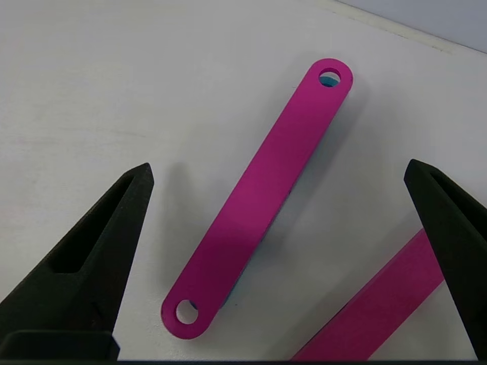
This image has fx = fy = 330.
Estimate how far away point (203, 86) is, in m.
0.161
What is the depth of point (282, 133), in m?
0.140
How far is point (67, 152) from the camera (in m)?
0.158
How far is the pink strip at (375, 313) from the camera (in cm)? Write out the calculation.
Physical span ≈ 1.9 cm
Edges: (356, 294), (394, 331)
Span in the image = √((394 − 356)² + (331 − 294)²) = 53 px
Distance from the camera = focal length × physical span / span in the image = 330 × 1.9 / 53 = 11.8 cm
